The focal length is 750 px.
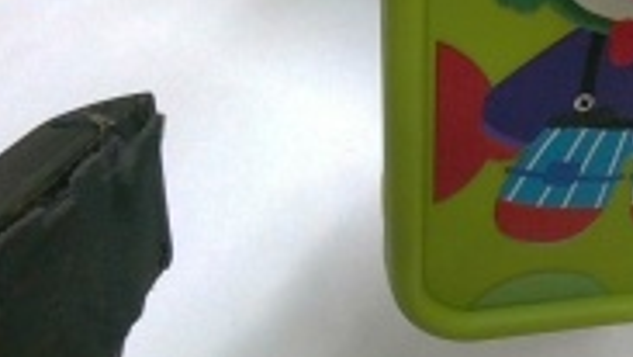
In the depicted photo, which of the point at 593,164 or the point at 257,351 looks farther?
the point at 257,351

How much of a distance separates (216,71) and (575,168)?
22.3 centimetres

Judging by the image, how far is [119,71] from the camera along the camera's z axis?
0.331 metres

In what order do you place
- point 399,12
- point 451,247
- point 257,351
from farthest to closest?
point 257,351
point 451,247
point 399,12

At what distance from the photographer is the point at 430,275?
0.129m

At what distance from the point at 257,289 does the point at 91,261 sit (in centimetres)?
16.9

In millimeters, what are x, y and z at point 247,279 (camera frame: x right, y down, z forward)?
(-21, 32, 253)

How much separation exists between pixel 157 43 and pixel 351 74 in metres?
0.092

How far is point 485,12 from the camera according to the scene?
10.0 cm

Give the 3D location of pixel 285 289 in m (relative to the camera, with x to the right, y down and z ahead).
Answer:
(-0.009, 0.034, 0.247)

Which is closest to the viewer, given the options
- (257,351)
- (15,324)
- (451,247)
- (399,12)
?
(15,324)

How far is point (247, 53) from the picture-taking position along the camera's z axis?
321 mm

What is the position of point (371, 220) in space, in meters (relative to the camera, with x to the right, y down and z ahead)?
(0.019, 0.014, 0.255)

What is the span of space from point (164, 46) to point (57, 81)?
4.6 centimetres

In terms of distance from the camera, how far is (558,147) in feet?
0.371

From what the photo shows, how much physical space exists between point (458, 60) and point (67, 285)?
0.188 ft

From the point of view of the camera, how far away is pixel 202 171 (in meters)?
0.285

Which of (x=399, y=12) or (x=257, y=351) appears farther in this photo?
(x=257, y=351)

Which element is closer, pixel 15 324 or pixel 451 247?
pixel 15 324

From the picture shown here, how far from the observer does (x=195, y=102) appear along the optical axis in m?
0.309

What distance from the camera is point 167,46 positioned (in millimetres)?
335

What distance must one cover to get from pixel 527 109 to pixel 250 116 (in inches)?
7.75

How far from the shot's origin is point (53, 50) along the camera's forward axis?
1.142 feet
